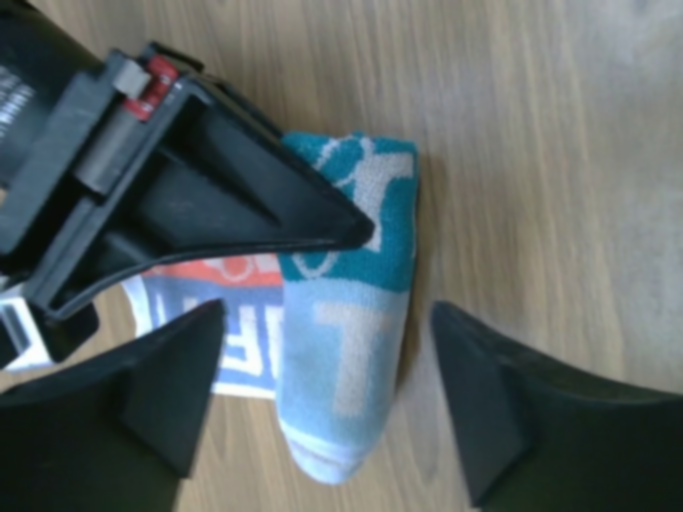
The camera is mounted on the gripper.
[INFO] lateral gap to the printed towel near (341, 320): right: 0.5 cm
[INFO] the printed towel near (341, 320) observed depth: 16.4 cm
